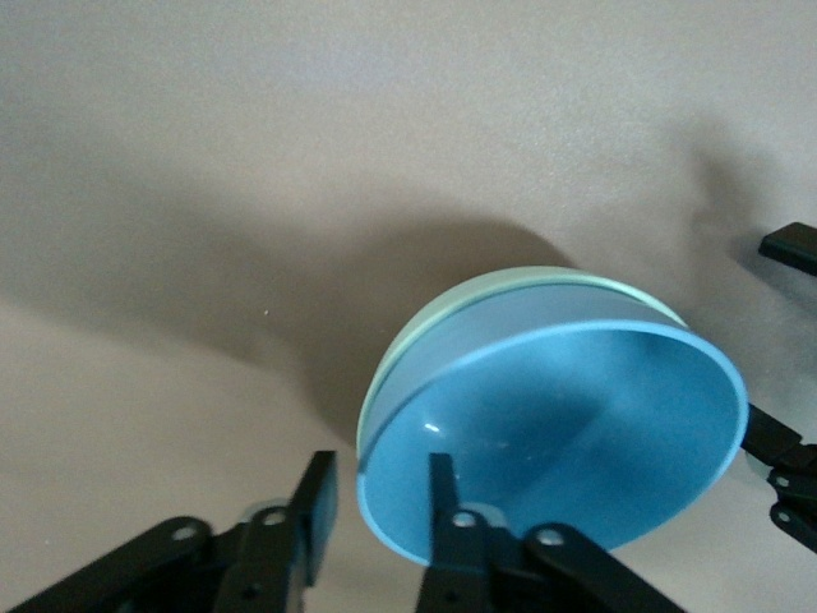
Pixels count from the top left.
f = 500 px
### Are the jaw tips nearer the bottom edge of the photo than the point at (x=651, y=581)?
No.

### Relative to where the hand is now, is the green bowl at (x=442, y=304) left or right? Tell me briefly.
To center on the green bowl at (x=442, y=304), the arm must translate right.

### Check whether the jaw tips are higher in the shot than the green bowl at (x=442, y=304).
No.

